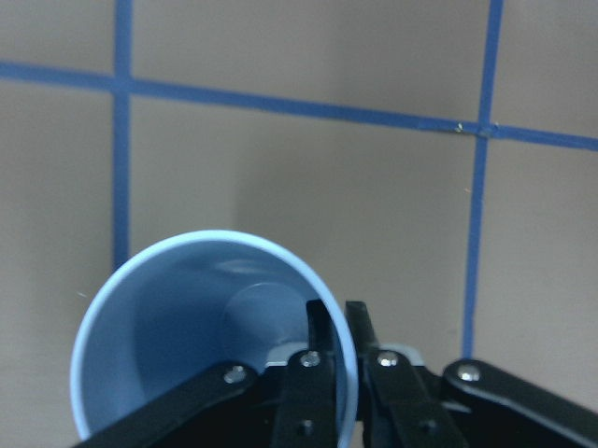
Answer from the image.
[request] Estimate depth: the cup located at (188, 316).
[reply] around 20.2 cm
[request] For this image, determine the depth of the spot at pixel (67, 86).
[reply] around 24.9 cm
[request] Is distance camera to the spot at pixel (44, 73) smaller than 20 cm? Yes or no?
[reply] no
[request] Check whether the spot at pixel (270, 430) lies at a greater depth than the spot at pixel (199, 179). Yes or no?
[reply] no
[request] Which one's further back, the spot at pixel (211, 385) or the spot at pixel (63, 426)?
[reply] the spot at pixel (63, 426)
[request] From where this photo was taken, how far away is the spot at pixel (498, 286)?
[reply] around 33.2 cm
